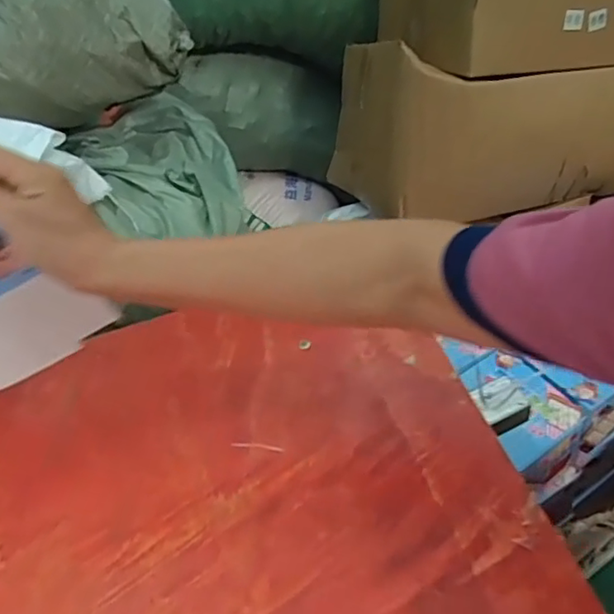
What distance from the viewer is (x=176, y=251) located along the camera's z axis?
394 mm

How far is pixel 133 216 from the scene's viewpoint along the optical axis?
680 millimetres

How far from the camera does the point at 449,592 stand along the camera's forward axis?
14.99 inches

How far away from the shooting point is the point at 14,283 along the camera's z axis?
1.474 feet

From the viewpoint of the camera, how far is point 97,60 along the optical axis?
0.665 metres

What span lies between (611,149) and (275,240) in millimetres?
792

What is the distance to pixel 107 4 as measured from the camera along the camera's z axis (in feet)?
2.233

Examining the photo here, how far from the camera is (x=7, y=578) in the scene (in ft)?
1.456

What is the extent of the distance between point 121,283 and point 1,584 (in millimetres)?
230

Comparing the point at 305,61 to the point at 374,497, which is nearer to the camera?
the point at 374,497

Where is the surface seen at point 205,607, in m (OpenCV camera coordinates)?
(-0.065, 0.192, 0.406)

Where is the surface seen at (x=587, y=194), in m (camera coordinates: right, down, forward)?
(0.506, -0.205, 0.989)

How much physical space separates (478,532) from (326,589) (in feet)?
0.351

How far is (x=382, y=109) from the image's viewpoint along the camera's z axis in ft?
2.939

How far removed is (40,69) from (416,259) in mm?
507

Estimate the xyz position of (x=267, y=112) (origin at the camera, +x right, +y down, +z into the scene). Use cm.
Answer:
(-8.0, -39.9, 113.3)

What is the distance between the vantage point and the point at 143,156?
2.732ft

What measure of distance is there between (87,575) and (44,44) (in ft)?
1.748

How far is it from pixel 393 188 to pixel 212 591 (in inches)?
28.44

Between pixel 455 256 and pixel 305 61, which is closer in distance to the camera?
pixel 455 256

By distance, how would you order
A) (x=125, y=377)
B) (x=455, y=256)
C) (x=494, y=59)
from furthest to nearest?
(x=494, y=59) → (x=125, y=377) → (x=455, y=256)

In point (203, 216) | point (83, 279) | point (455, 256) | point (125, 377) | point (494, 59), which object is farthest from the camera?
point (494, 59)

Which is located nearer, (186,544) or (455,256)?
(455,256)
